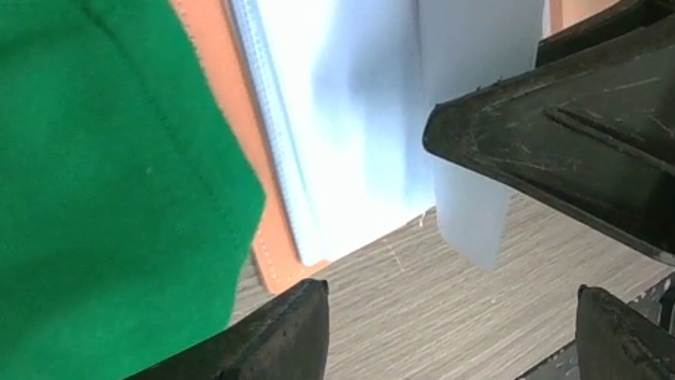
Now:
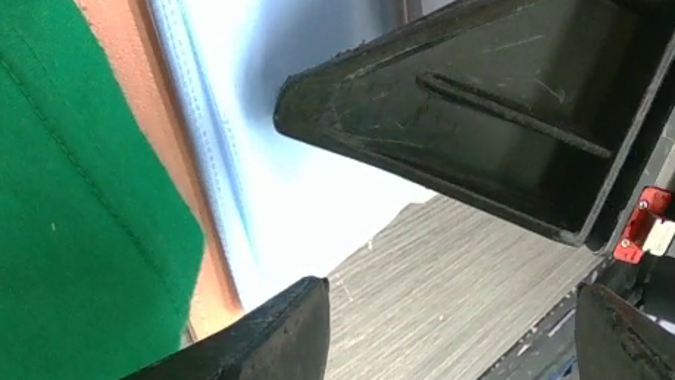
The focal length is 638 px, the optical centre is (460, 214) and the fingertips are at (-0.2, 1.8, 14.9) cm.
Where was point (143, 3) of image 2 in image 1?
[229, 10]
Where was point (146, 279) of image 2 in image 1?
[215, 219]
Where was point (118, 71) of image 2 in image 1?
[203, 61]
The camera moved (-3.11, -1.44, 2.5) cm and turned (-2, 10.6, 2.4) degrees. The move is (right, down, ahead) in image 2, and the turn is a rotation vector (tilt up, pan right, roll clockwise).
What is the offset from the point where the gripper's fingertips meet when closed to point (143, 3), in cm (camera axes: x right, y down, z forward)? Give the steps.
In image 1: (229, 10)
Lens distortion: small
Corrected for the turn = (229, 10) rotated by (2, -10.6, -2.4) degrees = (70, -22)
Shift in x = 70 - 143 = -73 px
Pixels from centre = 70 - 460 = -390 px
Depth = (focal length * move right - pixels from centre * move ahead) / shift = (638 * (-3.11) - (-390) * 2.5) / (-73) = (-1984.18 - (-975)) / (-73) = -1009.18 / (-73) = 13.8 cm
Right of the camera = (x - centre x) * depth / focal length = (143 - 460) * 13.8 / 638 = -6.9 cm
Down from the camera = (y - centre y) * depth / focal length = (3 - 214) * 13.8 / 638 = -4.6 cm
From the fingertips = (right, down, depth) - fingertips = (-6.9, -4.6, 13.8) - (-0.2, 1.8, 14.9) = (-6.7, -6.4, -1.1) cm
Between the fingers? no
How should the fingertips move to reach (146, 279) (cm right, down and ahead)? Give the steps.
In image 1: (215, 219)
Lens distortion: small
Corrected for the turn = (215, 219) rotated by (2, -10.6, -2.4) degrees = (67, 210)
Shift in x = 67 - 146 = -79 px
Pixels from centre = 67 - 460 = -393 px
Depth = (focal length * move right - pixels from centre * move ahead) / shift = (638 * (-3.11) - (-393) * 2.5) / (-79) = (-1984.18 - (-982.5)) / (-79) = -1001.68 / (-79) = 12.7 cm
Right of the camera = (x - centre x) * depth / focal length = (146 - 460) * 12.7 / 638 = -6.3 cm
Down from the camera = (y - centre y) * depth / focal length = (279 - 214) * 12.7 / 638 = 1.3 cm
From the fingertips = (right, down, depth) - fingertips = (-6.3, 1.3, 12.7) - (-0.2, 1.8, 14.9) = (-6.1, -0.5, -2.2) cm
Between the fingers? no
